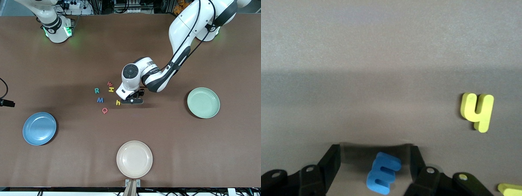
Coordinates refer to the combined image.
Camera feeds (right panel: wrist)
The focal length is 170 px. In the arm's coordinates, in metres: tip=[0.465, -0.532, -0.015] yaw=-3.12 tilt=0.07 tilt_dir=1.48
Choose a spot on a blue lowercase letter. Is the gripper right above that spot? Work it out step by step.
Blue lowercase letter: pixel (383, 172)
Going straight down, the gripper lands at: (374, 157)
Offset right in the picture ~ 0.009 m
Offset up in the picture ~ -0.005 m
Picture right, in the arm's axes = (cos(yaw), sin(yaw)) = (cos(-3.12), sin(-3.12)) = (-1.000, -0.022)
Picture up, in the arm's axes = (-sin(yaw), cos(yaw)) = (0.022, -1.000)
Move = offset right * picture right + offset up * picture up = 0.009 * (-1.000, -0.022) + (-0.005) * (0.022, -1.000) = (-0.009, 0.005) m
Target = tip + move = (0.465, -0.532) + (-0.009, 0.005) = (0.456, -0.527) m
Distance to move = sqrt((-0.009)**2 + 0.005**2) = 0.010 m
Lined up (within 0.02 m)? 0.010 < 0.02, so yes
